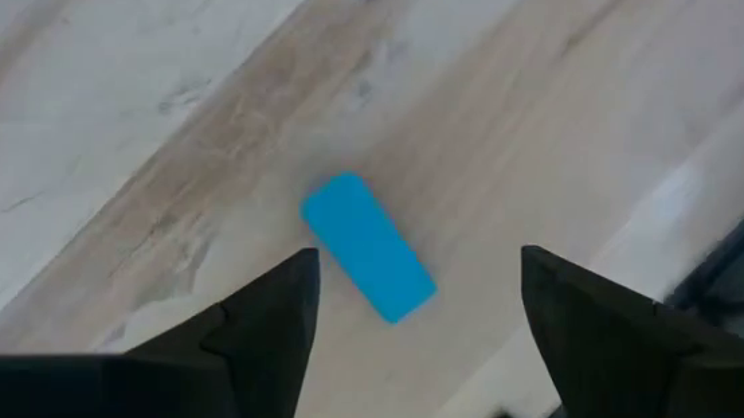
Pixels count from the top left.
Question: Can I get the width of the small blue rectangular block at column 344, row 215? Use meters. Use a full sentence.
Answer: Width-wise, the small blue rectangular block at column 344, row 215 comes in at 0.023 meters.

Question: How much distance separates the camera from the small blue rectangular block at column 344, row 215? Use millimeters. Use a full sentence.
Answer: Along the camera's viewing axis, the small blue rectangular block at column 344, row 215 is 151 millimeters out.

